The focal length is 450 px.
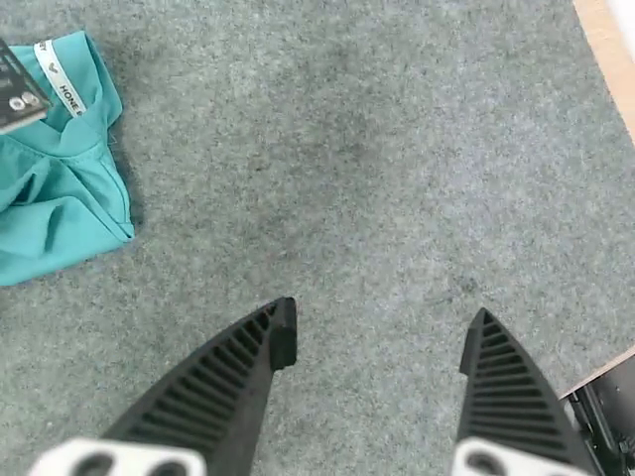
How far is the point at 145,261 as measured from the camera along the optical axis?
0.278 meters

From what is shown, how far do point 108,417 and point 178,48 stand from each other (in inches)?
9.25

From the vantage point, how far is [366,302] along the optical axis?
0.308 meters

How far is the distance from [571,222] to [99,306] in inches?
13.61

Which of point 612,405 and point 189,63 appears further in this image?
point 612,405

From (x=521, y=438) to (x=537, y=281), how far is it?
283mm

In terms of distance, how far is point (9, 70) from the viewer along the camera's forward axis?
145 mm

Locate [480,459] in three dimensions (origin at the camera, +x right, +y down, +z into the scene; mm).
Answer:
(27, 39, 80)

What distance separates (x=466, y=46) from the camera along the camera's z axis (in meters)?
0.350

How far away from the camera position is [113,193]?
10.56 inches

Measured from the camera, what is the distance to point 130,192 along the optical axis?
281mm

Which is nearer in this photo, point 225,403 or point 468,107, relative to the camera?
point 225,403

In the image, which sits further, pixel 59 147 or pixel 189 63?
pixel 189 63

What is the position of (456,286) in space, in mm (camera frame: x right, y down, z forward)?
(94, 35, 327)

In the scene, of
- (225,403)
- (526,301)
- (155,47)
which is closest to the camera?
(225,403)

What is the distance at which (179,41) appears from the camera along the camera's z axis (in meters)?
0.299

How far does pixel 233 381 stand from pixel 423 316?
23.8 cm

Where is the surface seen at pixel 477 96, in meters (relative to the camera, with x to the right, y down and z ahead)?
(0.116, -0.110, 0.348)

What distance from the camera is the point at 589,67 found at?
1.235 feet

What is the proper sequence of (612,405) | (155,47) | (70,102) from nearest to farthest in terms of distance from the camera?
(70,102) → (155,47) → (612,405)

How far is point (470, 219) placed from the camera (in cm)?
33.6

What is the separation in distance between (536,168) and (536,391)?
29.4 centimetres

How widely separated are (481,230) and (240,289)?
0.183 m
